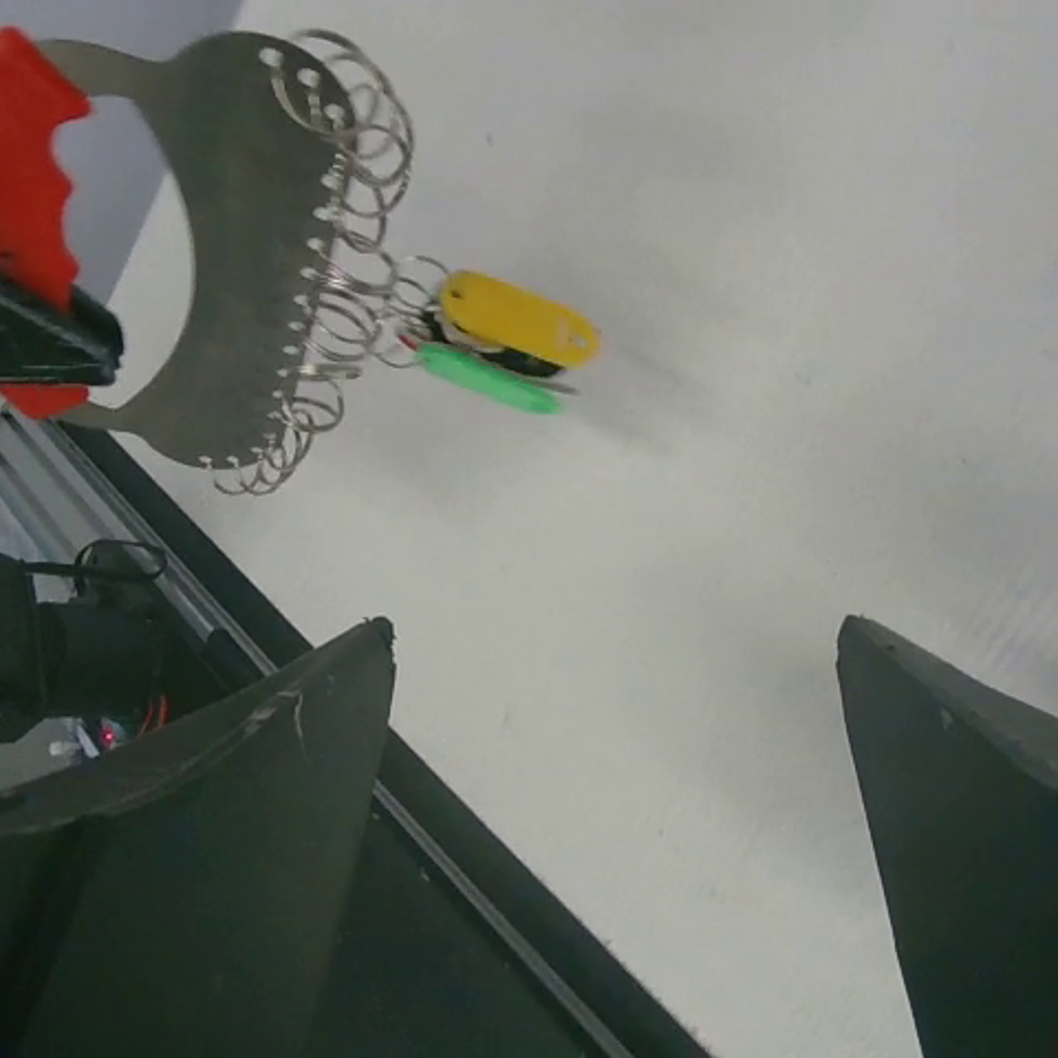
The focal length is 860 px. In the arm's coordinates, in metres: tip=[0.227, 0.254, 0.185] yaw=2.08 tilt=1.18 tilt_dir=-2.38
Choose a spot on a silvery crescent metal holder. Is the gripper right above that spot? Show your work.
Silvery crescent metal holder: pixel (245, 243)
Going straight down, the gripper lands at: (878, 688)
Error right in the image ≈ -0.105 m
Error up in the image ≈ 0.107 m
Image right, in the arm's axes = (cos(yaw), sin(yaw)) = (cos(2.08), sin(2.08)) = (-0.487, 0.873)
Image up, in the arm's axes = (-sin(yaw), cos(yaw)) = (-0.873, -0.487)
Move = error right * image right + error up * image up = -0.105 * (-0.487, 0.873) + 0.107 * (-0.873, -0.487) = (-0.042, -0.144) m
Target = tip + move = (0.227, 0.254) + (-0.042, -0.144) = (0.185, 0.110) m
Length of the move = sqrt((-0.042)^2 + (-0.144)^2) = 0.150 m
Lined up (within 0.02 m)? 0.150 >= 0.02, so no
